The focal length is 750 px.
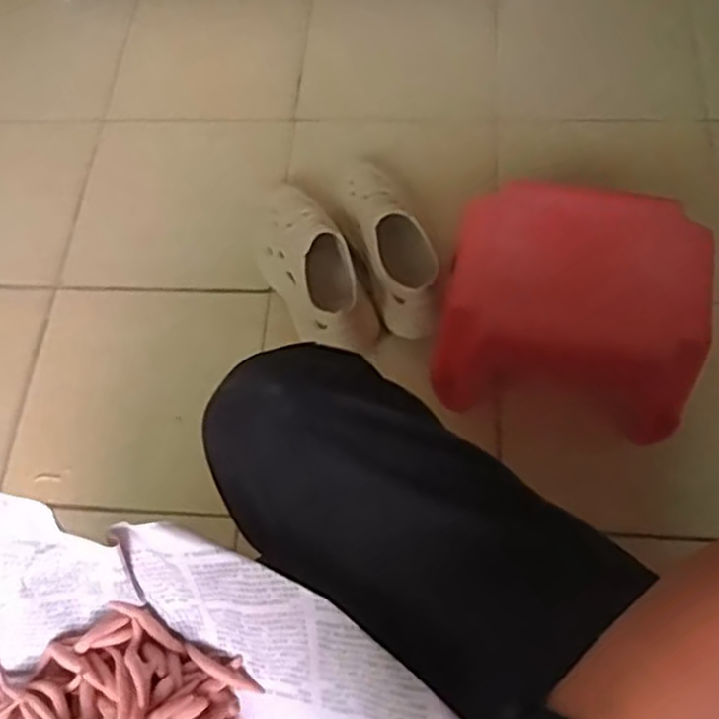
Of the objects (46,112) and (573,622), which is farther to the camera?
(46,112)

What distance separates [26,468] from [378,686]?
684 mm

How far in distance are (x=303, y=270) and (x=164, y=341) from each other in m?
0.218

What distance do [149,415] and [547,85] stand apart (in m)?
0.733

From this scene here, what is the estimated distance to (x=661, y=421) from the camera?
0.797 m

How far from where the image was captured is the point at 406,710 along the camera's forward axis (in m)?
0.363

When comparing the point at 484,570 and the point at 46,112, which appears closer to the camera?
the point at 484,570

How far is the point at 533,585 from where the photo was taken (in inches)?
15.01

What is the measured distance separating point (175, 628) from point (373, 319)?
1.857ft

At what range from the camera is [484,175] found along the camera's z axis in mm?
1046

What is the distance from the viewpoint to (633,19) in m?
1.104

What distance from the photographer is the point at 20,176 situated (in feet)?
3.803

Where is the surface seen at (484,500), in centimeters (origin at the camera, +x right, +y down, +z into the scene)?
(6.7, 7.6, 40.6)

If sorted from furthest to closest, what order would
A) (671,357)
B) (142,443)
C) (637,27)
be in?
(637,27) > (142,443) > (671,357)

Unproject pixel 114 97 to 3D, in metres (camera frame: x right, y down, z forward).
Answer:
(-0.386, -0.412, 1.182)

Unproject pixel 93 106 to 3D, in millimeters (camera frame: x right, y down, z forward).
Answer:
(-420, -400, 1187)

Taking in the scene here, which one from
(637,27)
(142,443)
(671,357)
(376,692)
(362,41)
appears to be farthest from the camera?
(362,41)

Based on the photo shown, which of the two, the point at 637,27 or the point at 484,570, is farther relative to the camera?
the point at 637,27

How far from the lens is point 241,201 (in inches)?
45.21

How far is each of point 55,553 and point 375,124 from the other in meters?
0.920

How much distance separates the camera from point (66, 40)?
125.7 centimetres

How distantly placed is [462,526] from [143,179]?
90.2 centimetres

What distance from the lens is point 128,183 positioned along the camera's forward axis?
1.128m
